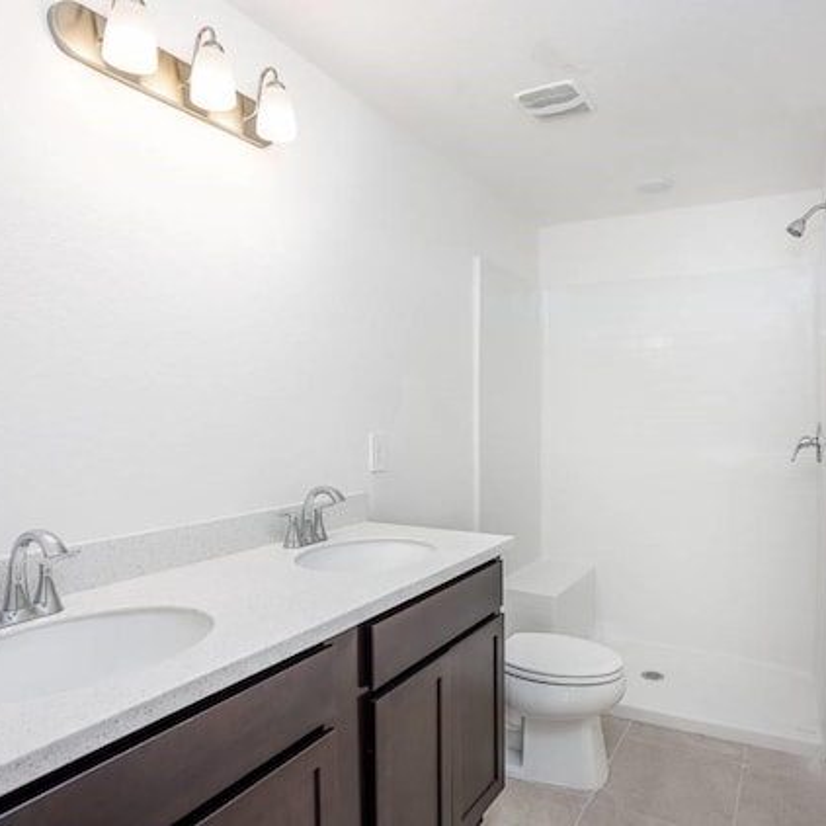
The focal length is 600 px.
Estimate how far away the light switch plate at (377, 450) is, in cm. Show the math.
Endpoints: (377, 432), (377, 473)
True span: about 14.1 cm
Span in pixels = 473 - 432 = 41 px
Depth = focal length * true span / span in pixels = 600 * 14.1 / 41 = 206.3 cm
